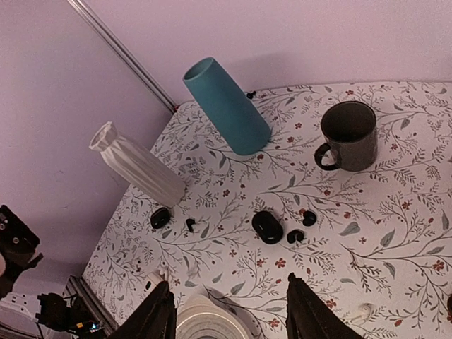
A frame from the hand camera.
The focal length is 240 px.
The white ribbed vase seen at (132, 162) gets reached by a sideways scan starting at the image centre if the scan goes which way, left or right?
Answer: left
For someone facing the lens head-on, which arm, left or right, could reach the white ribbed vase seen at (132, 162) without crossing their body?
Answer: right
